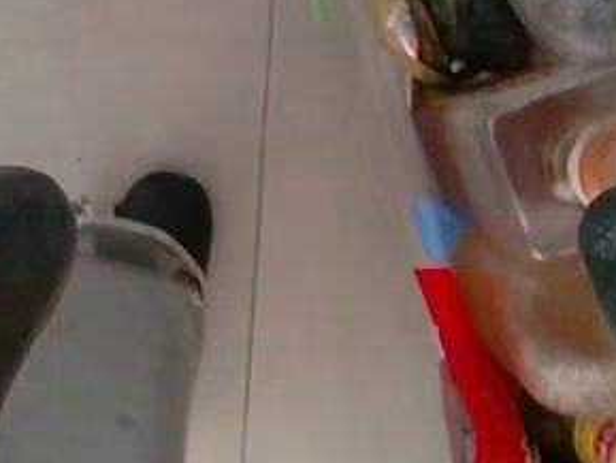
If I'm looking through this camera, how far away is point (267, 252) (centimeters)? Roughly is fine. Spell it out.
sixty-two centimetres
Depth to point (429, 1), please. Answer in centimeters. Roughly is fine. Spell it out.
forty-four centimetres
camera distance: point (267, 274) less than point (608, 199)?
no
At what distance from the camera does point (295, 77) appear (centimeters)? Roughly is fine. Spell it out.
sixty centimetres
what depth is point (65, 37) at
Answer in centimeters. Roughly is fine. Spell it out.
fifty-eight centimetres
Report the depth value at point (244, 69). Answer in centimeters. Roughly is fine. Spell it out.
fifty-nine centimetres
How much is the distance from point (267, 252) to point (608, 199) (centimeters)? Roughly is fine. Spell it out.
fifty-two centimetres
